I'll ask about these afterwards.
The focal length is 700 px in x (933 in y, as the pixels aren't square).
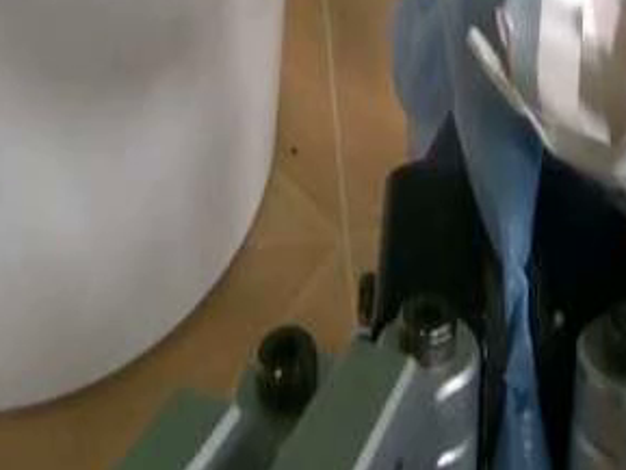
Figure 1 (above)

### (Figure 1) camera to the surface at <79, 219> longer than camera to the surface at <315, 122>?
no

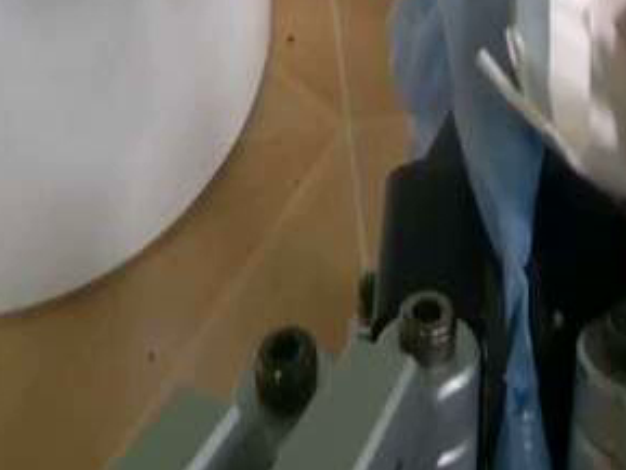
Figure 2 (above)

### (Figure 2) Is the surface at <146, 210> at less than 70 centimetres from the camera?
yes

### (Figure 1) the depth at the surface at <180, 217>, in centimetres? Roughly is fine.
39 centimetres

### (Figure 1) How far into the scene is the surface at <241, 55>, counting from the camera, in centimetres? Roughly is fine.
35 centimetres

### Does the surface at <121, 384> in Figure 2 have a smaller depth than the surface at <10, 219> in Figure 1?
no

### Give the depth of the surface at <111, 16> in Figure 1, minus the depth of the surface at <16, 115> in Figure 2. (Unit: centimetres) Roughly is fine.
-4 centimetres

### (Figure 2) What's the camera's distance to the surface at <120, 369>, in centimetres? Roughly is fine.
43 centimetres

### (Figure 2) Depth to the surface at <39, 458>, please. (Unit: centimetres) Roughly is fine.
41 centimetres

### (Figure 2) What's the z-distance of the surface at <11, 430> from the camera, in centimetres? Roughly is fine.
41 centimetres

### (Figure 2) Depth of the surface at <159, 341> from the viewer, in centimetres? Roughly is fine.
43 centimetres

